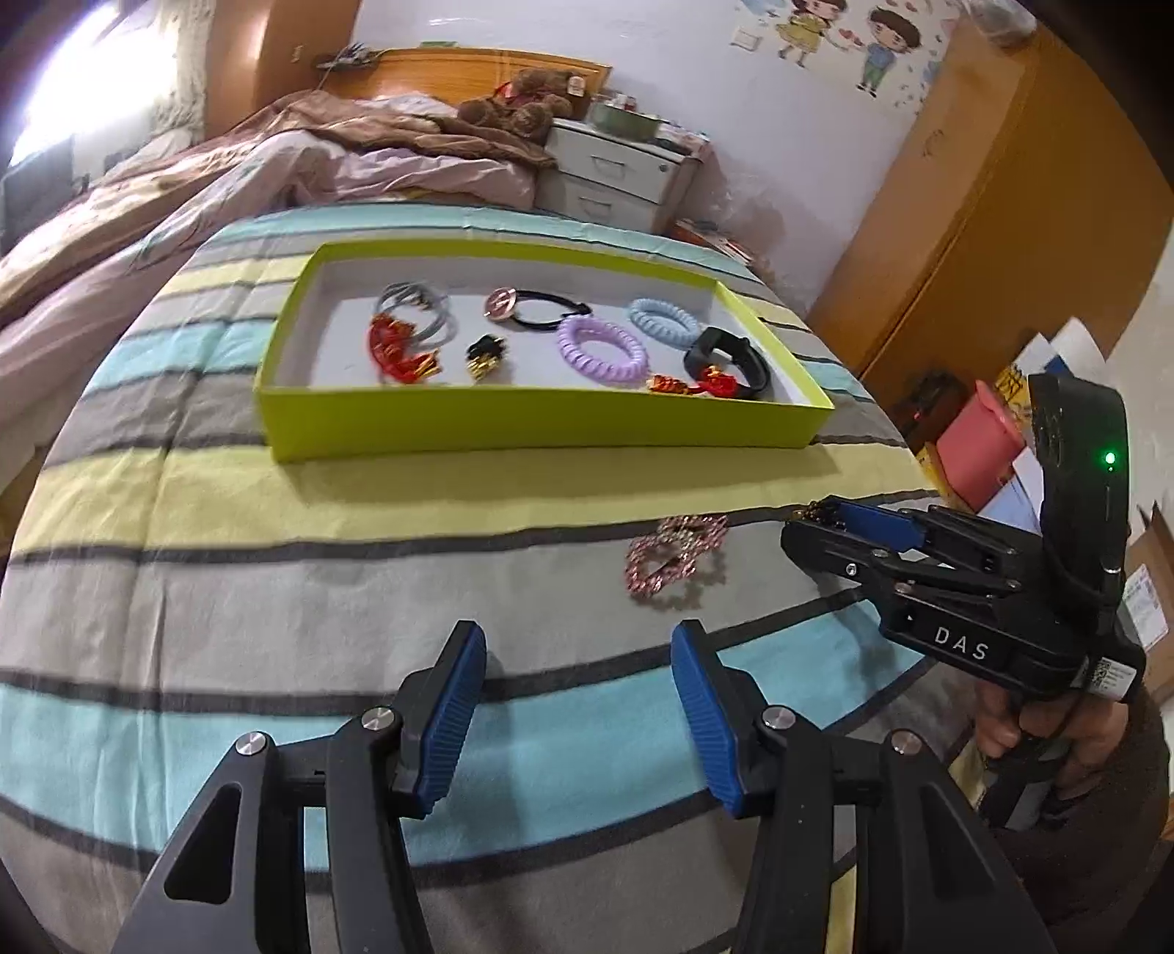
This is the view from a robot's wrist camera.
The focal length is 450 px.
Is the lime-green tray located at (307, 422) on the right-hand or left-hand side of the pink rhinestone hair clip in this picture? Answer in JSON.
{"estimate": "left"}
Is the striped cloth located at (585, 773) on the right-hand or left-hand side of the lime-green tray located at (307, 422) in this picture? Answer in JSON.
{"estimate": "right"}
How does the pink rhinestone hair clip compare with the black wristband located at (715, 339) in distance from the camera? Answer farther or closer. Answer in JSON.
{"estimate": "closer"}
With respect to the pink rhinestone hair clip, does the black wristband appear down or up in the frame? Answer in JSON.
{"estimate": "up"}
Horizontal direction for moving the black wristband to the lime-green tray located at (307, 422)? (left/right)
Answer in JSON.
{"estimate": "left"}
Quick one: the pink rhinestone hair clip narrower than 6 centimetres? Answer in JSON.
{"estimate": true}
Would you say the lime-green tray located at (307, 422) is closer to the viewer than the black wristband, or farther from the viewer? Answer in JSON.
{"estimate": "closer"}
